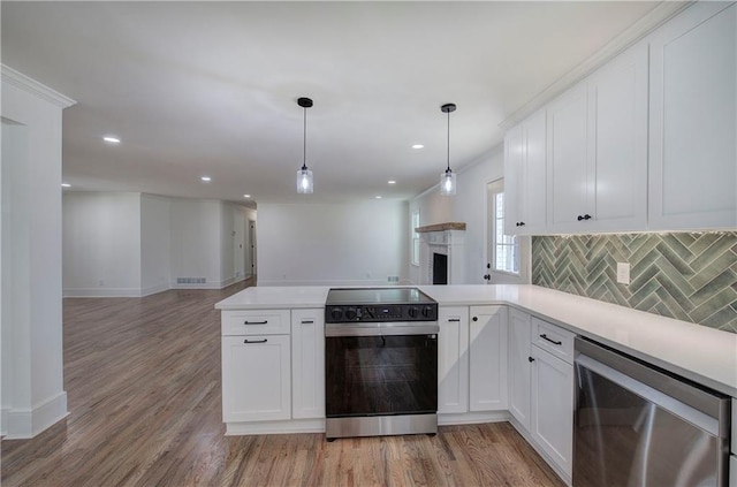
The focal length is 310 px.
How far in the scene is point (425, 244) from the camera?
6.32 meters

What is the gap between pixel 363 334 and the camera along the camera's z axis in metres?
2.11

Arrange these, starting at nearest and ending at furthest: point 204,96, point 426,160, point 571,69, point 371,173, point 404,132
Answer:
point 571,69
point 204,96
point 404,132
point 426,160
point 371,173

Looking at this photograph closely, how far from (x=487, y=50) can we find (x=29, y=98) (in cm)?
301

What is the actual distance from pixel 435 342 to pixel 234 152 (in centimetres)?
314

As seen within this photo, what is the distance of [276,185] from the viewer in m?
5.95

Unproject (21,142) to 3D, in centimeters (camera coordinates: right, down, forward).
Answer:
(-237, -69, 212)

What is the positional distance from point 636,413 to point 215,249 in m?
8.75

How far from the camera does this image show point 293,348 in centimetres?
216

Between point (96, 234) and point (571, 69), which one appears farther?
point (96, 234)

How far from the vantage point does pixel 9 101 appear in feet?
6.58

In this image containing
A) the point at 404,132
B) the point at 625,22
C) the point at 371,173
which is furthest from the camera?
the point at 371,173

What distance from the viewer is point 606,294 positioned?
2100mm

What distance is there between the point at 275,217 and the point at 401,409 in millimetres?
7456

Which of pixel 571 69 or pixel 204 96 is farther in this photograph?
pixel 204 96

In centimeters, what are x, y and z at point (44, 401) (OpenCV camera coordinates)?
(-232, 113, 222)

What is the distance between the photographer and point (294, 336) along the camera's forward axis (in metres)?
2.16

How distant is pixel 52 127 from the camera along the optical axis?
7.52ft

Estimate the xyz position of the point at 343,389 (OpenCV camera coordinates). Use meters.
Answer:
(-0.17, 1.01, 2.13)

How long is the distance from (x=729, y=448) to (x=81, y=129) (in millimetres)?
4697

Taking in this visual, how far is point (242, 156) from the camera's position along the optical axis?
3863 millimetres

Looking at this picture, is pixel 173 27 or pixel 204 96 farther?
pixel 204 96

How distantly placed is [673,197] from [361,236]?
25.3ft
